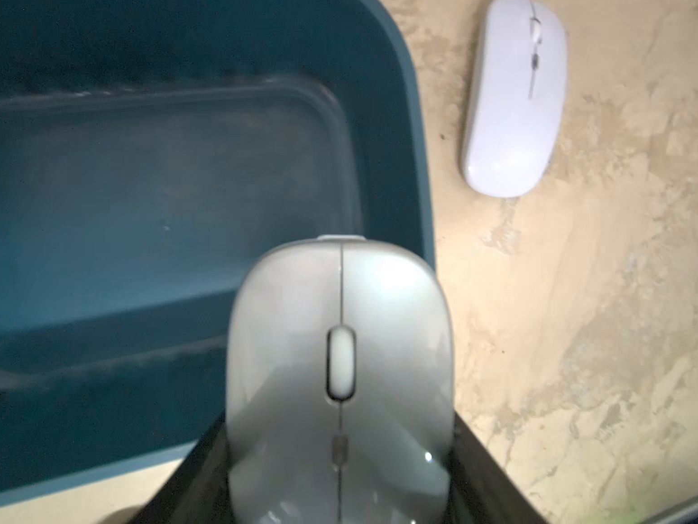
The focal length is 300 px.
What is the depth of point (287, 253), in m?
0.069
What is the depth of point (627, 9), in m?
0.200
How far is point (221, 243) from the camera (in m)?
0.163
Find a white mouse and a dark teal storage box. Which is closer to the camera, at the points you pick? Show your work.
White mouse: at (519, 71), depth: about 17.2 cm
Dark teal storage box: at (158, 130), depth: about 15.1 cm
Comparison: 15.1 < 17.2
Closer: dark teal storage box
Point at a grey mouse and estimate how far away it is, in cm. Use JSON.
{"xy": [318, 338], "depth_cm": 6.6}
